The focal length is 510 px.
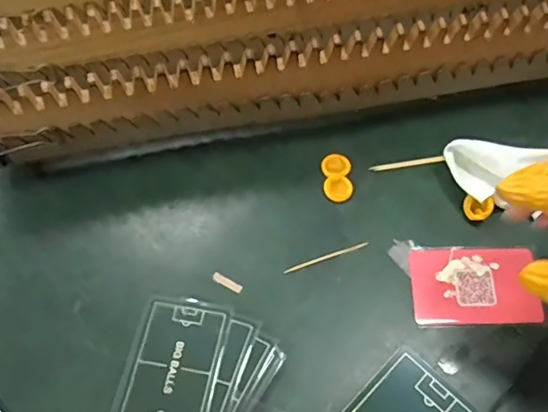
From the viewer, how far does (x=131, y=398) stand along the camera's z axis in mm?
300

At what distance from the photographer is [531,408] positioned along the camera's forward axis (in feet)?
0.99

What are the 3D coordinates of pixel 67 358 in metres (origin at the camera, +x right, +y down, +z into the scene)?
(-0.133, 0.099, 0.325)

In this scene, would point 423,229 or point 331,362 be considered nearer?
point 331,362

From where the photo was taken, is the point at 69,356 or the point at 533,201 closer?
the point at 533,201

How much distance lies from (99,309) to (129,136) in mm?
123

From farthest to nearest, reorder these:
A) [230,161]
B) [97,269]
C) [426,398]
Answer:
[230,161], [97,269], [426,398]

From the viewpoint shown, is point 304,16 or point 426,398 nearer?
point 426,398

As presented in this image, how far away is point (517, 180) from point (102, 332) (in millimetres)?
265

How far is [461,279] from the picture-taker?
1.108ft

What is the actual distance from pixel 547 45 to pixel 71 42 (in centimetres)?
33.0

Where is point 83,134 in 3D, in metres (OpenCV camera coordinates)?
(-0.128, -0.045, 0.365)

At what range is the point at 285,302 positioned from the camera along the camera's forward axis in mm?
337

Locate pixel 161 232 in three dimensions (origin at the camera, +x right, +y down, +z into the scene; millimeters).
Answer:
(-79, 21, 369)

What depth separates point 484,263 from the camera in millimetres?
342

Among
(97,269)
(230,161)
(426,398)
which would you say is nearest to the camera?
(426,398)

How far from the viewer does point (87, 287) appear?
13.68 inches

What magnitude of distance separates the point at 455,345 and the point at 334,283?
0.296ft

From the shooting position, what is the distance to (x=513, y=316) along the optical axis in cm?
31.8

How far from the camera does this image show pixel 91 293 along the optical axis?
34.6 centimetres

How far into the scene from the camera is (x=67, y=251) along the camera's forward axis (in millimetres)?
362

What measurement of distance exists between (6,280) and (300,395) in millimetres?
214

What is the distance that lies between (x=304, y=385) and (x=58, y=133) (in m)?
0.23
